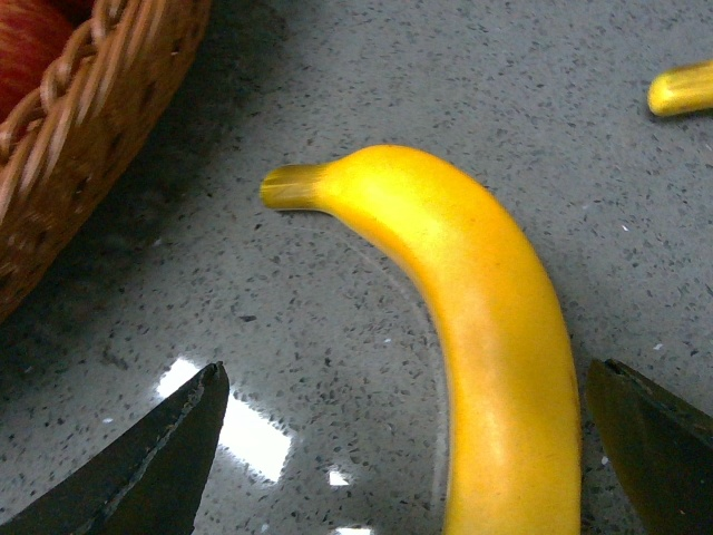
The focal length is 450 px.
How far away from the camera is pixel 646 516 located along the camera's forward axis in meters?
0.082

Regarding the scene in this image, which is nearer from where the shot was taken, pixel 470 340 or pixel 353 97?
pixel 470 340

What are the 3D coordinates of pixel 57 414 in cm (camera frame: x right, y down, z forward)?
(-11.3, 5.3, 16.5)

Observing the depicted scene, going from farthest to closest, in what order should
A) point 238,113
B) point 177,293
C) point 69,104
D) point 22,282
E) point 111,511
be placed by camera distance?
point 238,113 → point 177,293 → point 22,282 → point 69,104 → point 111,511

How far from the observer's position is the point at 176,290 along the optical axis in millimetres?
173

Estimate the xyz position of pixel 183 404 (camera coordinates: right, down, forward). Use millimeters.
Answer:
(-33, 25, 83)

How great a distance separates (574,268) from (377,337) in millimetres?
76

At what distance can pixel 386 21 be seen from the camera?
0.199 m

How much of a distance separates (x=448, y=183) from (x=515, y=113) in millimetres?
65

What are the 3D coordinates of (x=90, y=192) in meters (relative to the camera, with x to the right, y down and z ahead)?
(-0.088, -0.027, 0.146)

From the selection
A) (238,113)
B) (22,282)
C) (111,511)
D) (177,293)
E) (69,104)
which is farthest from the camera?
(238,113)

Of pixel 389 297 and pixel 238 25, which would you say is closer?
pixel 389 297

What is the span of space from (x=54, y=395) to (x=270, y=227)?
0.104 metres

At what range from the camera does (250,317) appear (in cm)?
16.6

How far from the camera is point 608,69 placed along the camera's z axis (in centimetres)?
18.1

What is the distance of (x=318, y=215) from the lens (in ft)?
0.576

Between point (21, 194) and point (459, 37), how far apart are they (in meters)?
0.175

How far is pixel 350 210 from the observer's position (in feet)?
0.493

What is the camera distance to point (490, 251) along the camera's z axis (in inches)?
5.08

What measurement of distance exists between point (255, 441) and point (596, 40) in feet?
0.691

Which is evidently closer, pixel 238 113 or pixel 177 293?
pixel 177 293

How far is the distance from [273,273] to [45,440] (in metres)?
0.105

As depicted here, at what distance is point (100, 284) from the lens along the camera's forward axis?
0.177 m
